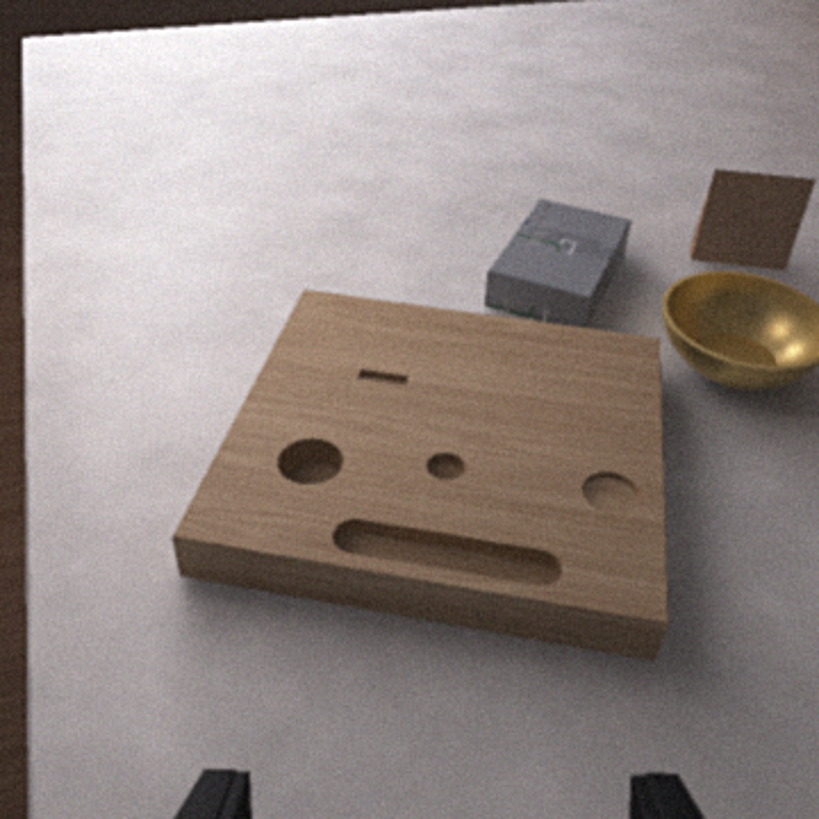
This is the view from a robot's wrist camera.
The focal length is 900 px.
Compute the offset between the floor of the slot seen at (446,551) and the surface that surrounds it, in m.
0.009
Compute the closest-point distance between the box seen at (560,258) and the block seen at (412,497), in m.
0.031
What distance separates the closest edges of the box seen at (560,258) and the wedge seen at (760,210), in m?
0.046
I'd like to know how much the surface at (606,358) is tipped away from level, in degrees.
0
